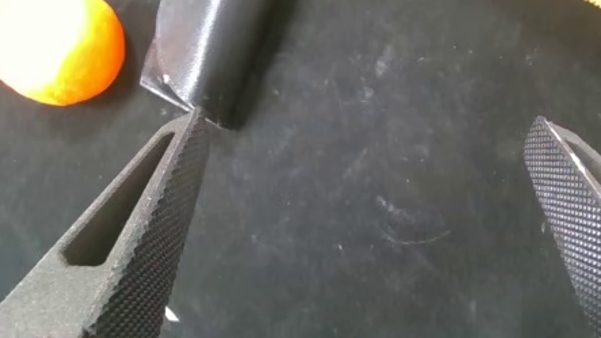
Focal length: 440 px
Distance of the point at <509, 21> from the lens in meters? -> Approx. 0.220 m
Looking from the camera, how much further away is the point at <483, 125> than the point at <588, 280> in meters? -> Approx. 0.124 m
What depth does the camera see the point at <357, 30> at in meters? -> Approx. 0.246 m
